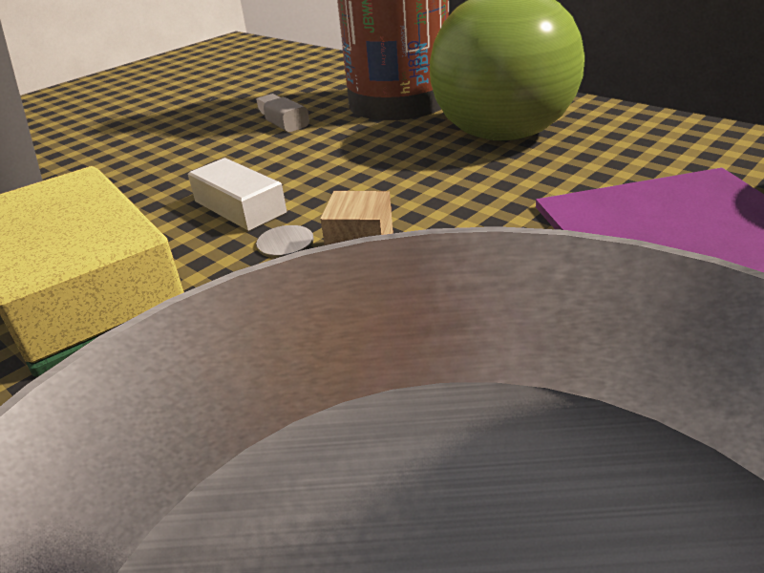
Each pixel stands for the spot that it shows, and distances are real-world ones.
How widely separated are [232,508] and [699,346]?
5.33 inches

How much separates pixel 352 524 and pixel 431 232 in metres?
0.09

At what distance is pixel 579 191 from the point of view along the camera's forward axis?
0.31m

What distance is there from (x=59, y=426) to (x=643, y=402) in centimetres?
15.8

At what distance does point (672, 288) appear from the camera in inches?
7.16

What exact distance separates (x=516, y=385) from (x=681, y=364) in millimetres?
48

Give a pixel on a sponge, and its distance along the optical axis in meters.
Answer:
[76,265], 0.223 meters

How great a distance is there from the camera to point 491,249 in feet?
0.66

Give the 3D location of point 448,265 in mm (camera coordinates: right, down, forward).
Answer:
(21, -7, 201)

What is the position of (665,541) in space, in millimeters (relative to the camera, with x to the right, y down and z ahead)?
(68, 61, 155)

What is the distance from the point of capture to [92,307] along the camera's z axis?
8.99 inches

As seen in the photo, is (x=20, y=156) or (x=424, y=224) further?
(x=20, y=156)

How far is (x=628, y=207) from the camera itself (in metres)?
0.29

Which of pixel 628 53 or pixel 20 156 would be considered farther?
pixel 628 53

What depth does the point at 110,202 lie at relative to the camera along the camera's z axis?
26.1 centimetres

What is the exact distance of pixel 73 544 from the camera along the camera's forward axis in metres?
0.15

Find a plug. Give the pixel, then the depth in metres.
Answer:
(284,112), 0.397 metres

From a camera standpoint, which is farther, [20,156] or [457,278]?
[20,156]

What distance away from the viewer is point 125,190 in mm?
352
